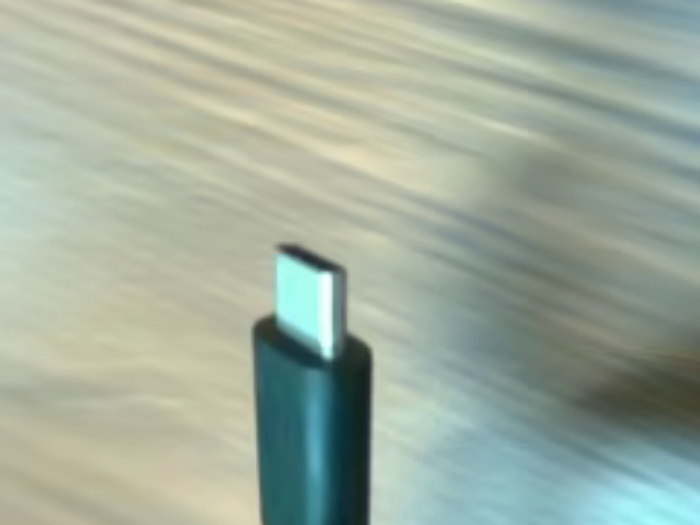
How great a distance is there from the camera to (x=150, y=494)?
170 millimetres

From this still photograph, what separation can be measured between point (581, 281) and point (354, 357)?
3.6 cm

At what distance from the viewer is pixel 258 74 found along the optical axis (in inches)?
4.97

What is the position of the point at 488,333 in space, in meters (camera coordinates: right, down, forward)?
(0.017, 0.009, 0.118)

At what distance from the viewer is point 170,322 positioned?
0.152 m

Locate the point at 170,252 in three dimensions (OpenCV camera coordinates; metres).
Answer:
(-0.028, -0.001, 0.146)

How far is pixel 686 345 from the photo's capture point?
0.338ft

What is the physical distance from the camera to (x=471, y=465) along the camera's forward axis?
4.93 inches

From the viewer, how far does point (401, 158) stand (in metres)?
0.117

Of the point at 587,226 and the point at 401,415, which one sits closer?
the point at 587,226

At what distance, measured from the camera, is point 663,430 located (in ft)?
0.353

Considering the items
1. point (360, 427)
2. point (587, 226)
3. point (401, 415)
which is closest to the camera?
point (360, 427)

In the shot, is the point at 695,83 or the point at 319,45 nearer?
the point at 695,83

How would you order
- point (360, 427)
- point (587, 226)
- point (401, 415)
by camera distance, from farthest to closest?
point (401, 415) → point (587, 226) → point (360, 427)

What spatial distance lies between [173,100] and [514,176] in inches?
2.11

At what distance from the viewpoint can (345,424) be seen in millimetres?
83

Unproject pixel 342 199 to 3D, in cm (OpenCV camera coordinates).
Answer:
(-0.1, -0.8, 12.4)

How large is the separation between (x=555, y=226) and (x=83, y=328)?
92 mm

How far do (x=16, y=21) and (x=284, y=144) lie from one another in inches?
2.17

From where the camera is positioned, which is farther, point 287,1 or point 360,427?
point 287,1

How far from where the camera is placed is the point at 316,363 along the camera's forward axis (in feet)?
0.268

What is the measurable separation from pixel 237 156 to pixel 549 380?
0.053 m
